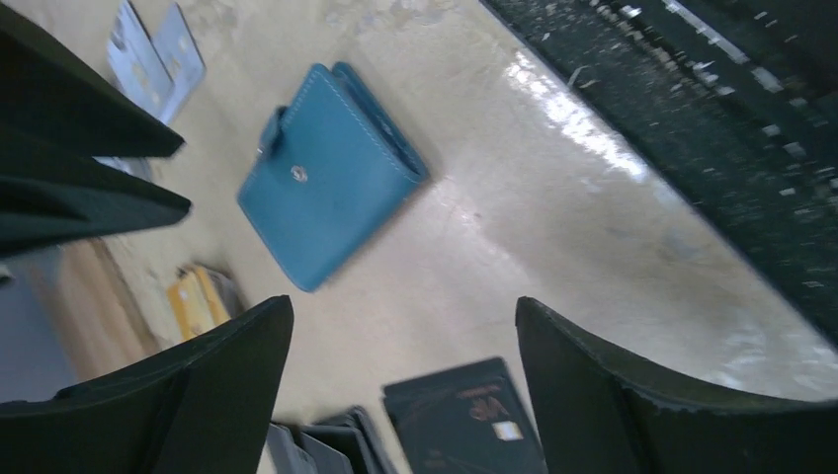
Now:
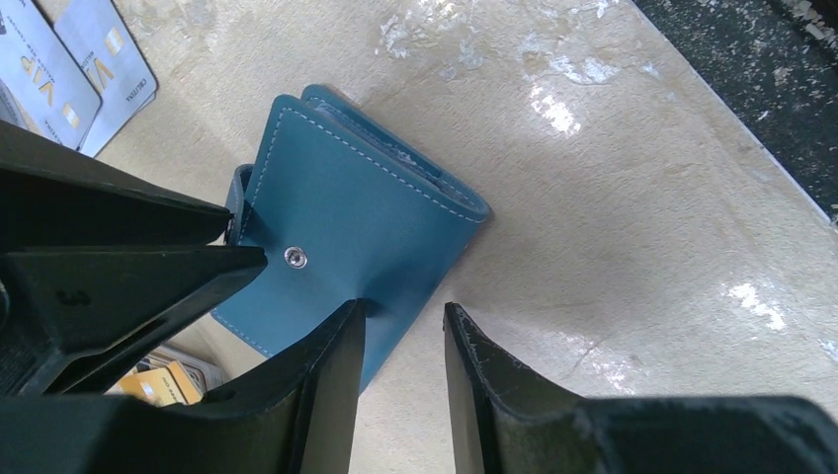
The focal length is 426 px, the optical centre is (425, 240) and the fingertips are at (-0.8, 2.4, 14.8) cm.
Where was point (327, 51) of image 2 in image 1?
[295, 30]
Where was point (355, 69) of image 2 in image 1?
[310, 38]
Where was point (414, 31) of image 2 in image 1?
[339, 7]
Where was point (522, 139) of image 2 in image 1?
[398, 67]
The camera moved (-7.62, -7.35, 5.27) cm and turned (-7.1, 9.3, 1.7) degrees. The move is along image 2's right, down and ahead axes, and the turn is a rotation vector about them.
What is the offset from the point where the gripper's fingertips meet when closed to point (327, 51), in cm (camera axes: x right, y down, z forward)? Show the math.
In image 1: (295, 30)
Lens distortion: small
With the camera's turn undone = (295, 30) rotated by (7.1, -9.3, -1.7) degrees = (193, -53)
Disparity in x = 193 − 327 = -134 px
Pixels from centre = 193 − 425 = -232 px
Depth = (focal length × move right − pixels from centre × move ahead) / disparity = (426 × (-7.62) − (-232) × 5.27) / (-134) = (-3246.12 − (-1222.64)) / (-134) = -2023.48 / (-134) = 15.1 cm
Right of the camera = (x − centre x) × depth / focal length = (327 − 425) × 15.1 / 426 = -3.5 cm
Down from the camera = (y − centre y) × depth / focal length = (51 − 240) × 15.1 / 426 = -6.7 cm
From the fingertips = (right, down, depth) − fingertips = (-3.5, -6.7, 15.1) − (-0.8, 2.4, 14.8) = (-2.7, -9.1, 0.3) cm
Between the fingers? no
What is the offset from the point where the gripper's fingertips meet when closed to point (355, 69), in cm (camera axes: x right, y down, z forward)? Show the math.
In image 1: (310, 38)
Lens distortion: small
With the camera's turn undone = (310, 38) rotated by (7.1, -9.3, -1.7) degrees = (212, -42)
Disparity in x = 212 − 355 = -143 px
Pixels from centre = 212 − 425 = -213 px
Depth = (focal length × move right − pixels from centre × move ahead) / disparity = (426 × (-7.62) − (-213) × 5.27) / (-143) = (-3246.12 − (-1122.51)) / (-143) = -2123.61 / (-143) = 14.9 cm
Right of the camera = (x − centre x) × depth / focal length = (355 − 425) × 14.9 / 426 = -2.4 cm
Down from the camera = (y − centre y) × depth / focal length = (69 − 240) × 14.9 / 426 = -6.0 cm
From the fingertips = (right, down, depth) − fingertips = (-2.4, -6.0, 14.9) − (-0.8, 2.4, 14.8) = (-1.6, -8.4, 0.1) cm
Between the fingers? no
